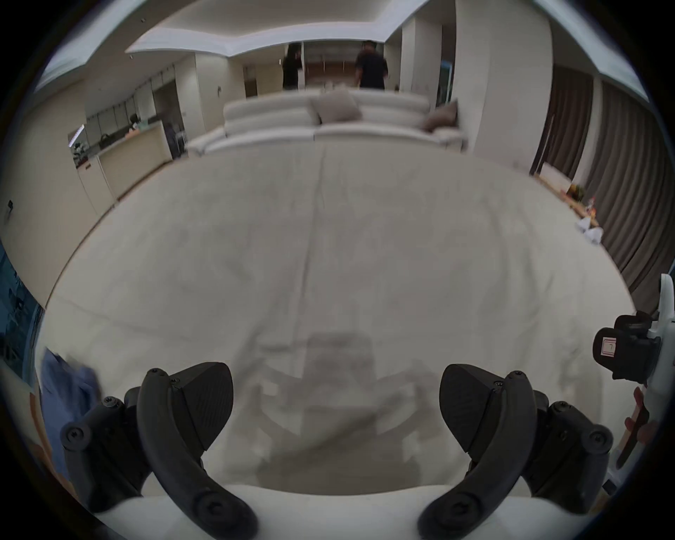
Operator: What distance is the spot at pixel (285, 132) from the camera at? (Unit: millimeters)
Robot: Approx. 1504 millimeters
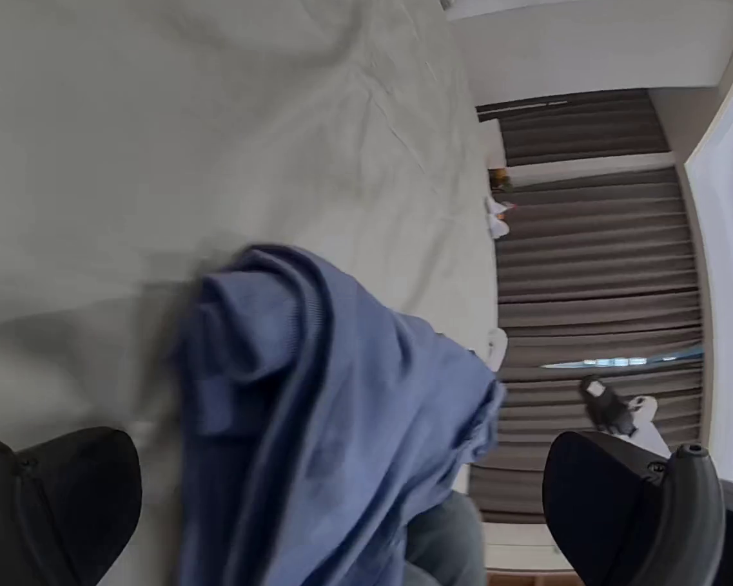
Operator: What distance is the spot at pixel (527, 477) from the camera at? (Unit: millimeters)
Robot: Approx. 2919 millimeters
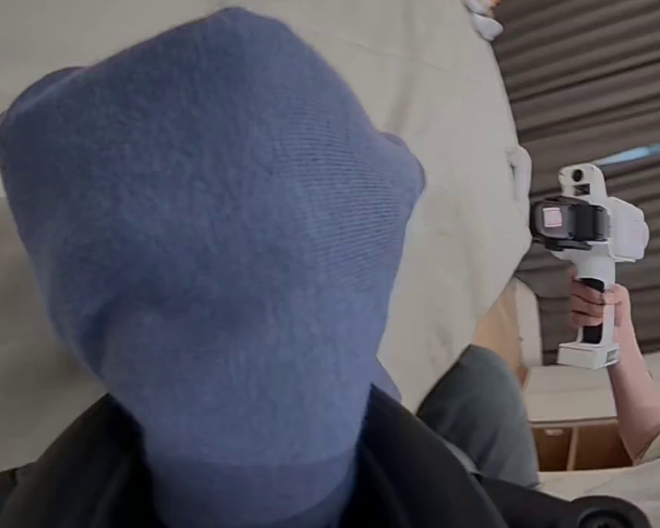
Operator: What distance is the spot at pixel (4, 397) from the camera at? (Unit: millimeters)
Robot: Approx. 115 millimeters
